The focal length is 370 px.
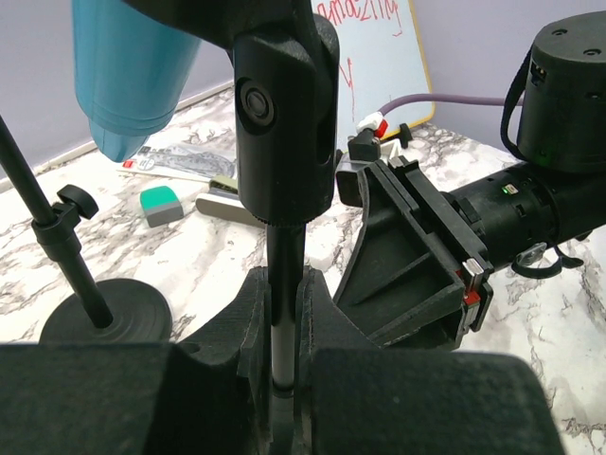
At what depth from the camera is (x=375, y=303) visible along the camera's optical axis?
0.604 feet

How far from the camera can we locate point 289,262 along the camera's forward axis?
4.34 inches

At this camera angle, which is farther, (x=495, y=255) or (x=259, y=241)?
(x=259, y=241)

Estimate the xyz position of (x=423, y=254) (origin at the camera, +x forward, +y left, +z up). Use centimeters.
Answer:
(18.6, -5.9, -1.1)

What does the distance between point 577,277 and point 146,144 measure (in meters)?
0.618

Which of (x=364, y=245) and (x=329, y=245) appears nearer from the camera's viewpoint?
(x=364, y=245)

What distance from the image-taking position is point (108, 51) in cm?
8.2

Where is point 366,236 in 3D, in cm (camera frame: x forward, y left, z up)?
(20.3, -3.3, -0.2)

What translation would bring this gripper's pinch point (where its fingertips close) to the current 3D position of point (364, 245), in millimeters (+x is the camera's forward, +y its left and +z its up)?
(53, -38, 11)

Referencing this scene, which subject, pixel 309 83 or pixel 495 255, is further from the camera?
pixel 495 255

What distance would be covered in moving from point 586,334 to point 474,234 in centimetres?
31.4

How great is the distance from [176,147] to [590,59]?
524 millimetres

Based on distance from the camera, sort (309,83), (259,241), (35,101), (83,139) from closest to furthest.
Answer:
(309,83) → (259,241) → (35,101) → (83,139)

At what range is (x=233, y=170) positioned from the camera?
1.771 ft

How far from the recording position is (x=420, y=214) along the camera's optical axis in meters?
0.202

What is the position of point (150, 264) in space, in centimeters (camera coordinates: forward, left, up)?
(41.1, 17.4, -3.6)

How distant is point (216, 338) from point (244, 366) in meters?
0.026

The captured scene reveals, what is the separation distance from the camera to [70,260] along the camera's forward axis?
0.269m

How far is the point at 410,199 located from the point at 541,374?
27.5cm

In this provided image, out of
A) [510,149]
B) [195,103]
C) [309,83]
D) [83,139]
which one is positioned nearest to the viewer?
[309,83]

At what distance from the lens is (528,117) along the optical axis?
19.0 cm

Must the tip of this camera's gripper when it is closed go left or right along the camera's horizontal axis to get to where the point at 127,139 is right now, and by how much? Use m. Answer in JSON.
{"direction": "left", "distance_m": 0.045}

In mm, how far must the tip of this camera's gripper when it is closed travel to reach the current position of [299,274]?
33

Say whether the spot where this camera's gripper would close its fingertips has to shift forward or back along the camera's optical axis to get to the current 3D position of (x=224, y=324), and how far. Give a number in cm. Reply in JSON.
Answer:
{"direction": "back", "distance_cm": 6.1}

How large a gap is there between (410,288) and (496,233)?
62 mm

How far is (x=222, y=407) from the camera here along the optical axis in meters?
0.053

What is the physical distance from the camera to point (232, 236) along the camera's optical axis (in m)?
0.452
